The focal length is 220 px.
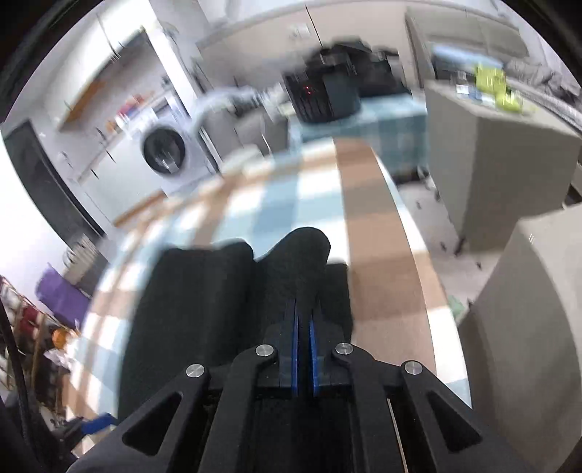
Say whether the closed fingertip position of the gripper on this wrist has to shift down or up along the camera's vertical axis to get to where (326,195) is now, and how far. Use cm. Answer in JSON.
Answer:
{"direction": "up", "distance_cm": 11.6}

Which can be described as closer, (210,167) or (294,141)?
(294,141)

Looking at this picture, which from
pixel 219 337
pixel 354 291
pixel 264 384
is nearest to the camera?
pixel 264 384

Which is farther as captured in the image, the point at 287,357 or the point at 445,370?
the point at 445,370

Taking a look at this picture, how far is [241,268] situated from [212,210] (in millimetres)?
258

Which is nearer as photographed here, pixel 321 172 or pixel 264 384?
pixel 264 384

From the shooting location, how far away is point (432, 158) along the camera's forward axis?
30.58 inches

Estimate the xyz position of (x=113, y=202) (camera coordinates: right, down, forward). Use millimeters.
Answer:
(-2456, -615, 2118)

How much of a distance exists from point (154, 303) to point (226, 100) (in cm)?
168.2

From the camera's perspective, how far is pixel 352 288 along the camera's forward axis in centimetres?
21.0

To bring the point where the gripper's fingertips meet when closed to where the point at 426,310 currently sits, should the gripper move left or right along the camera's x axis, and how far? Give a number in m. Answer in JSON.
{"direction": "right", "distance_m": 0.114}

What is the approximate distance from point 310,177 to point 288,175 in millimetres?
55

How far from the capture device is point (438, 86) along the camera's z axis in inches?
19.38

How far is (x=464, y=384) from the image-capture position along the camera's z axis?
113mm

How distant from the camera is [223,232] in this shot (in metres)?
0.354

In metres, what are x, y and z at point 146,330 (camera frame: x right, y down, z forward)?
(-0.174, 0.094, 0.197)

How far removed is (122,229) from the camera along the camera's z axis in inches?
88.41

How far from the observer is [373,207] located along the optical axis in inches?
10.85

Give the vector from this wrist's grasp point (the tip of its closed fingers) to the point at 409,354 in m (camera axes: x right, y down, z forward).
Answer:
(0.090, 0.051, 0.021)

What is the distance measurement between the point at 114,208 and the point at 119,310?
2.923 metres

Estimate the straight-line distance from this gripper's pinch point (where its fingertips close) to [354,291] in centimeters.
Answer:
9.5

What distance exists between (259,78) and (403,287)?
2.459 metres

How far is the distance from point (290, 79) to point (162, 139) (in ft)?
5.194

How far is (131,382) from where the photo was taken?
0.158 meters

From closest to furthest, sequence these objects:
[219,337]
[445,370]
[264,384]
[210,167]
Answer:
1. [264,384]
2. [445,370]
3. [219,337]
4. [210,167]

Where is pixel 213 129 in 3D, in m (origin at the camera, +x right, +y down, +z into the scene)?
(-0.646, -0.900, 1.413)

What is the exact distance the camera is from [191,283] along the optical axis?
228mm
